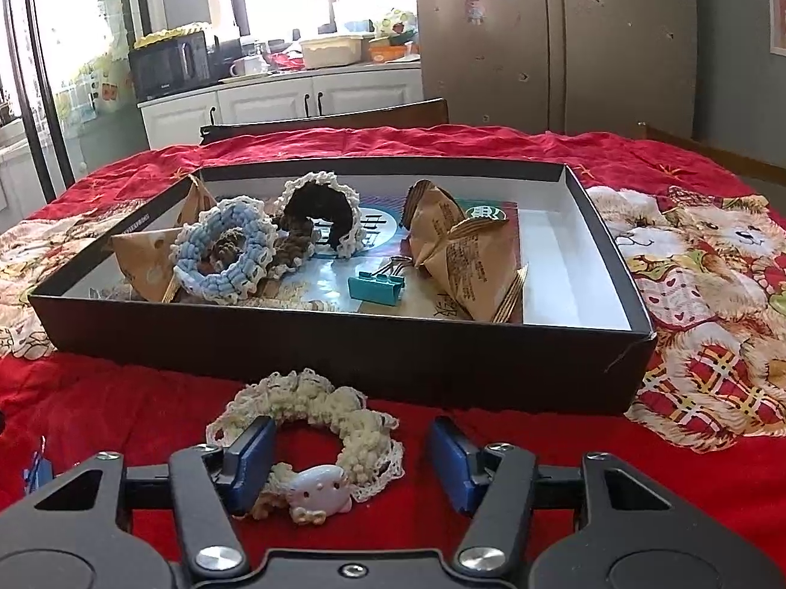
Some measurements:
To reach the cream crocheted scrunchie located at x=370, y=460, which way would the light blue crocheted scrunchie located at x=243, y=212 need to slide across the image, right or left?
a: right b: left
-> a
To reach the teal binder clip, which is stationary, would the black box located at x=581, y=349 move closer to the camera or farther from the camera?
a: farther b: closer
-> a
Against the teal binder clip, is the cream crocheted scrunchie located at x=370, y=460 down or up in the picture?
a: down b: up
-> a
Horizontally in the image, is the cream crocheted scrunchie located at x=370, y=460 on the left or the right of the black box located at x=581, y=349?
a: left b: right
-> a
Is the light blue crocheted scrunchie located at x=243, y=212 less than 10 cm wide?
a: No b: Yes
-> b
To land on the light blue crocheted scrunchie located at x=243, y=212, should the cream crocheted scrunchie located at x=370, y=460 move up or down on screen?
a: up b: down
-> a
